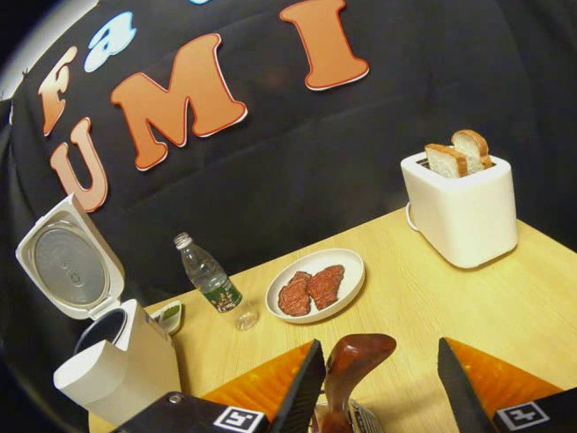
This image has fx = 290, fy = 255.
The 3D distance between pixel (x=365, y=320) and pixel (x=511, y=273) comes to 8.9 in.
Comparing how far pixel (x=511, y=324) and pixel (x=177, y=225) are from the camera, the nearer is pixel (x=511, y=324).
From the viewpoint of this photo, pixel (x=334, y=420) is 5.4 in away.
